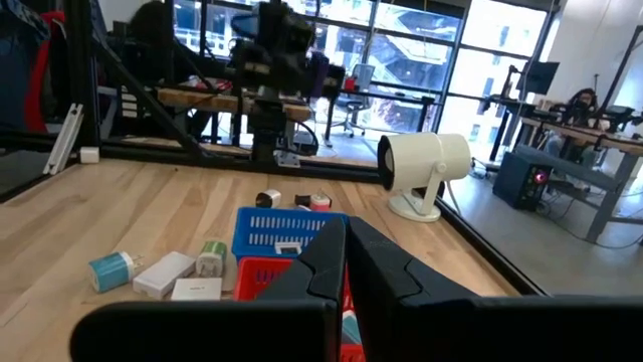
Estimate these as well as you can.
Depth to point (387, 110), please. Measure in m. I'd estimate 4.353 metres.
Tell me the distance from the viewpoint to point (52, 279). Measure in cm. Maybe 34.4 centimetres.
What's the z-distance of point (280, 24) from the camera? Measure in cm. Close to 54.6 centimetres.
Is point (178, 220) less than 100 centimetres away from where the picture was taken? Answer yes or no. Yes
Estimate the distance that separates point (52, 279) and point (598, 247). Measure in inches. Around 136.2 inches.
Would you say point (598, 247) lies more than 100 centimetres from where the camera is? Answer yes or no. Yes
